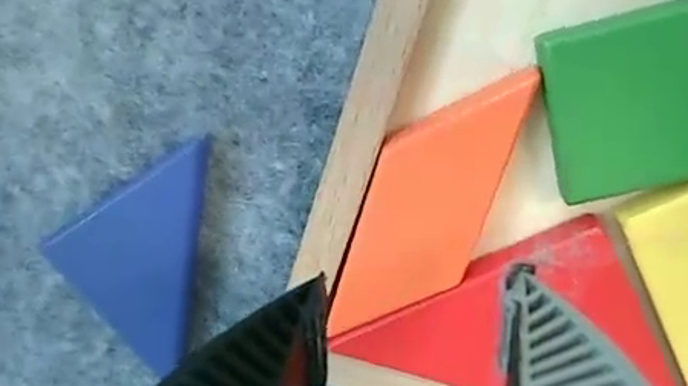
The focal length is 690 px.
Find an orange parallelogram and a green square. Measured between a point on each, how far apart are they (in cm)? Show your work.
Orange parallelogram: at (431, 201), depth ≈ 14.4 cm
Green square: at (644, 94), depth ≈ 13.3 cm
Gap in the image plane ≈ 4.5 cm
Depth gap = 14.4 − 13.3 = 1.1 cm
Straight-line distance = √(gap in the image plane² + depth gap²) = √(4.5² + 1.1²) = 4.6 cm
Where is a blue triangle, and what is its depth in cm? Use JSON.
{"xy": [141, 247], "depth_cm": 15.2}
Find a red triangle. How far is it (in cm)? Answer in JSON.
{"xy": [589, 276], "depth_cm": 14.8}
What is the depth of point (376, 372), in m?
0.162
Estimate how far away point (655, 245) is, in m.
0.145
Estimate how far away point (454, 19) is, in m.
0.138
